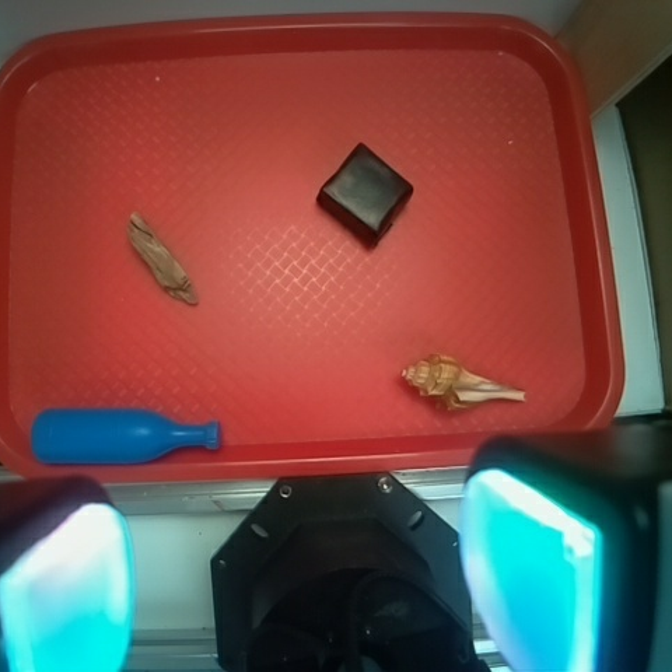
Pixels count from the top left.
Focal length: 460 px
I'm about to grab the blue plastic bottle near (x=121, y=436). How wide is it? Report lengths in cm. 3.3 cm
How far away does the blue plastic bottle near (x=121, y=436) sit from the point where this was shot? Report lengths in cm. 27.6 cm
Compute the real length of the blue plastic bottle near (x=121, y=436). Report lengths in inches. 4.6 in
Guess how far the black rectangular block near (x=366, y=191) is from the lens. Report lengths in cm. 29.8 cm
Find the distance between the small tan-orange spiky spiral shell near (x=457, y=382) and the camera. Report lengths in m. 0.292 m
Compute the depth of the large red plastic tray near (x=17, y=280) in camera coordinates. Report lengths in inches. 12.1 in
